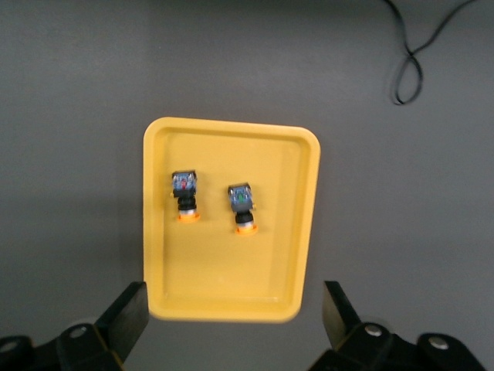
Check whether the width of the yellow tray is under 50 cm. Answer in JSON.
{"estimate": true}

